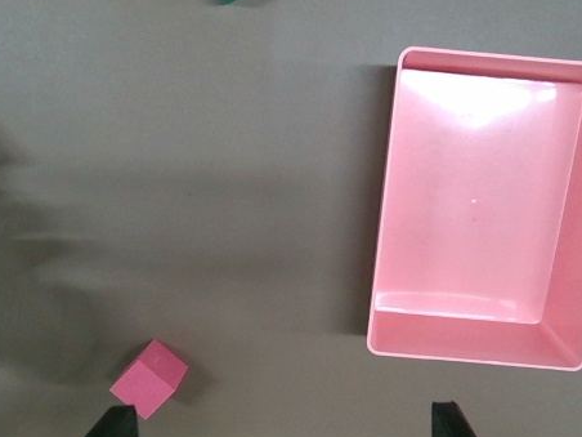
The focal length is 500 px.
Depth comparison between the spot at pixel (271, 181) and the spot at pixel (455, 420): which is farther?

the spot at pixel (271, 181)

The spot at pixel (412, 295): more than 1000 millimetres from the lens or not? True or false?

false

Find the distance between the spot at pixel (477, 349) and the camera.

551 millimetres

